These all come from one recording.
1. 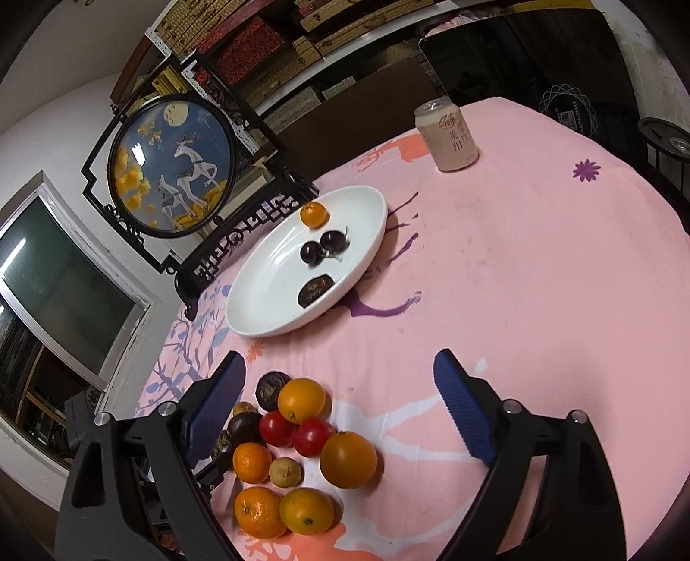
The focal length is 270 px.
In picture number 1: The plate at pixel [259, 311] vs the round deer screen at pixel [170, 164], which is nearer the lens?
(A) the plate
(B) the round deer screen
A
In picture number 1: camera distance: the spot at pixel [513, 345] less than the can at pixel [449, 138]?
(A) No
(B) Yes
B
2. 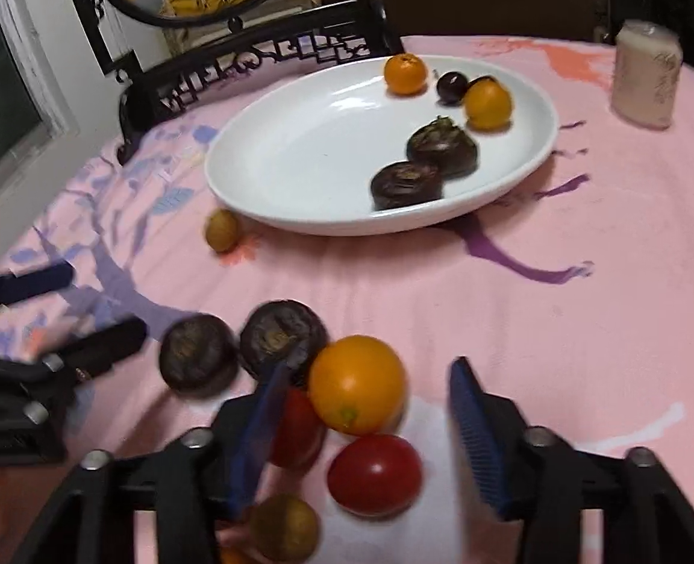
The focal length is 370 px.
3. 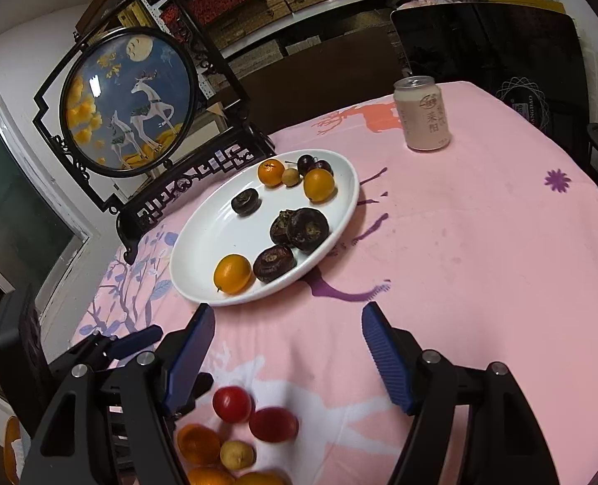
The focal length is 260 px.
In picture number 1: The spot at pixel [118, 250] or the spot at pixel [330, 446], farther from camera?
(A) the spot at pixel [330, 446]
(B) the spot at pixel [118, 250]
B
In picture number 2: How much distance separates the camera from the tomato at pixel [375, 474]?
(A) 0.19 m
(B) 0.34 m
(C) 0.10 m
C
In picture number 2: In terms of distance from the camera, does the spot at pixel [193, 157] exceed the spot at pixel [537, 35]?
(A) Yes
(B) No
B
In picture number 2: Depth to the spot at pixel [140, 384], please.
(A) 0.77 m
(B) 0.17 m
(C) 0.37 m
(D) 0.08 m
B
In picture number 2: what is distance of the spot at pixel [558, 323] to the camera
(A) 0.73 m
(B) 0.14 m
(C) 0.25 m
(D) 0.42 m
B
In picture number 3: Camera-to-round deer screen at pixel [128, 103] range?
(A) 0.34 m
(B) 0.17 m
A
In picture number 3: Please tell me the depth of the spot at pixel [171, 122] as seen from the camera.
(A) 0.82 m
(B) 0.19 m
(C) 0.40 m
C
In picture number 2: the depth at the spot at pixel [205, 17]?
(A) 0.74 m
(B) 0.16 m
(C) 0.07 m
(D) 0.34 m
D
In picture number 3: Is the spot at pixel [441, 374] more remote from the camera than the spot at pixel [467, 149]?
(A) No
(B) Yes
A
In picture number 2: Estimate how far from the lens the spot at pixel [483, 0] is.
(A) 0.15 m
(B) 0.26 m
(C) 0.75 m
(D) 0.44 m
C
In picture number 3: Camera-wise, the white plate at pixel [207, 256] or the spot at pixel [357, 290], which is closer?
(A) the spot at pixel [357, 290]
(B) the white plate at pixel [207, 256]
A
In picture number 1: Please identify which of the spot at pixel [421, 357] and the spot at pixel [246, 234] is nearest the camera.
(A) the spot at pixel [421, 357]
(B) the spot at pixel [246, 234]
A
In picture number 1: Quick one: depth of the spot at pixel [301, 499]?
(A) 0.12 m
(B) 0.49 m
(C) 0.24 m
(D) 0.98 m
A
